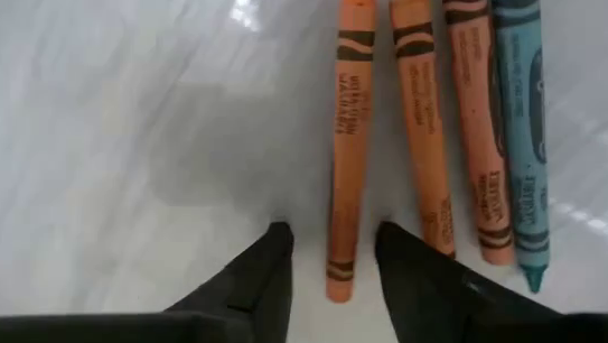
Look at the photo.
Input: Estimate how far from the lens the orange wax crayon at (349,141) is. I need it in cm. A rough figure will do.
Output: 8 centimeters
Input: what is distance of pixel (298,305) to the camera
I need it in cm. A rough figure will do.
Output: 11 centimeters
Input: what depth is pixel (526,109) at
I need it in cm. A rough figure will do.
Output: 8 centimeters
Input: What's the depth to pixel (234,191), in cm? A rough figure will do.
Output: 9 centimeters
